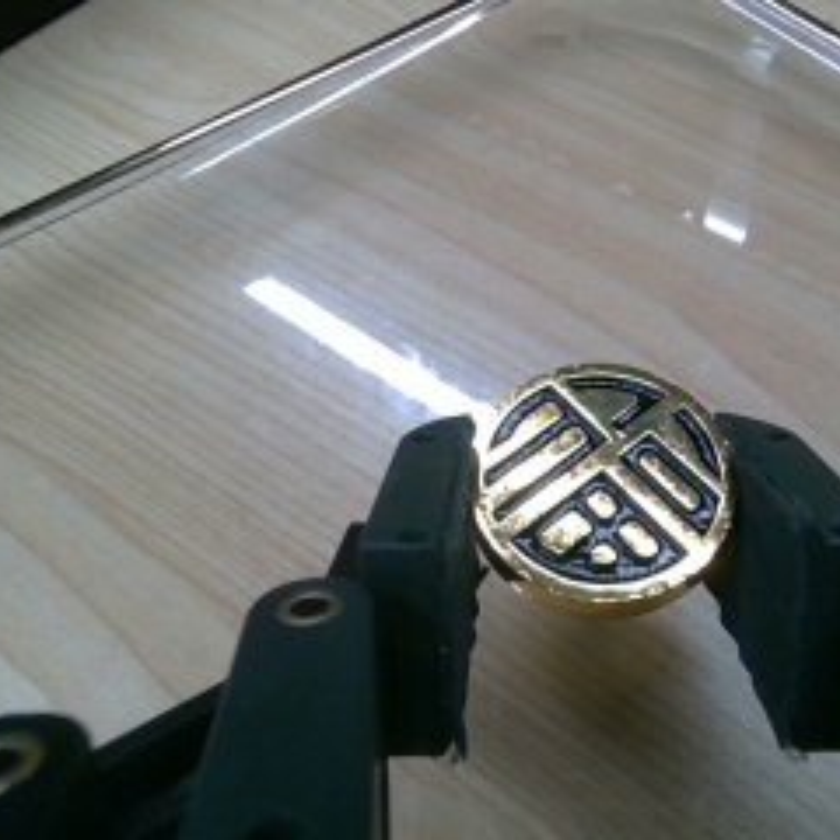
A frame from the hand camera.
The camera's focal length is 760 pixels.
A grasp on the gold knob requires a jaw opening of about 29 millimetres.
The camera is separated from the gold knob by 92 millimetres.
